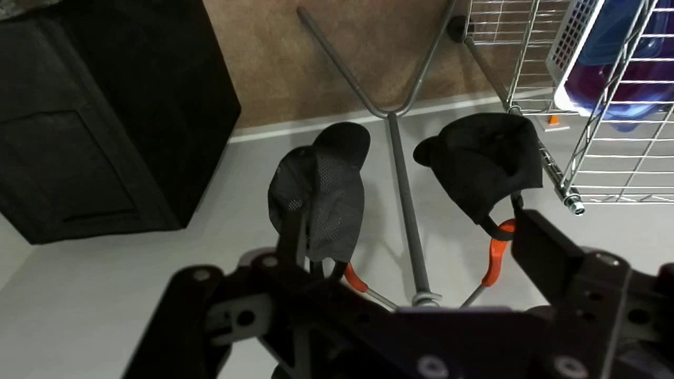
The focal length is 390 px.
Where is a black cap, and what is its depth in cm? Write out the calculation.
Pixel: (484, 158)
Edges: (443, 187), (535, 130)
Size in pixels = sqrt((535 - 443)^2 + (187 - 130)^2) = 108 px
Actual size ≈ 16.2 cm
Depth = focal length * actual size / size in pixels = 390 * 16.2 / 108 = 58.5 cm
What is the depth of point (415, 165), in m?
1.31
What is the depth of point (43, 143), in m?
0.96
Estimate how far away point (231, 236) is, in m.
1.21
